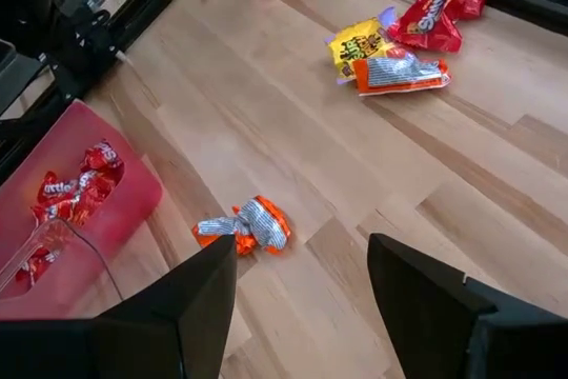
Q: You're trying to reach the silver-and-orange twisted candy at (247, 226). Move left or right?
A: Left.
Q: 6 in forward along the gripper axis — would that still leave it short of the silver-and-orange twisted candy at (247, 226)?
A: Yes.
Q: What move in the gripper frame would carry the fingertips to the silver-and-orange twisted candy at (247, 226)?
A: Left: 1.5 in, down: 3.6 in, forward: 7.8 in.
